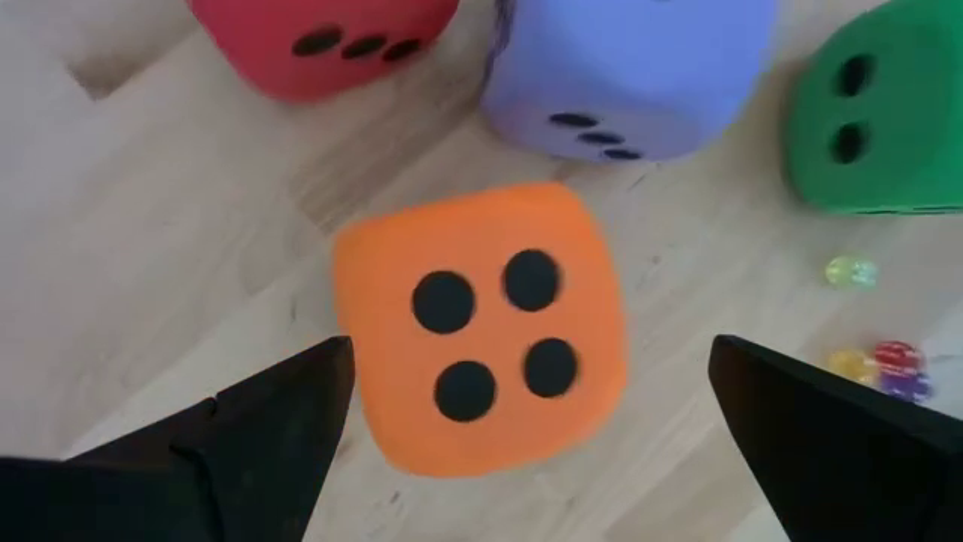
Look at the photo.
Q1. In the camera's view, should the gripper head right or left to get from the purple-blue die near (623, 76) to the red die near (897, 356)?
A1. Right.

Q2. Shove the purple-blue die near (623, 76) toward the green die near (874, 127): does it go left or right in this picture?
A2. Right.

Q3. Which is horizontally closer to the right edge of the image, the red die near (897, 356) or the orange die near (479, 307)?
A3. The red die.

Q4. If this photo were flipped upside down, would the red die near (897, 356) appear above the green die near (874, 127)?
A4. Yes.

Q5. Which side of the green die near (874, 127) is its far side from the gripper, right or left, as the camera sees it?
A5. Right.

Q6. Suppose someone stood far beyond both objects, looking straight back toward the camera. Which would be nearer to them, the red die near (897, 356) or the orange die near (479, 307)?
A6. The red die.

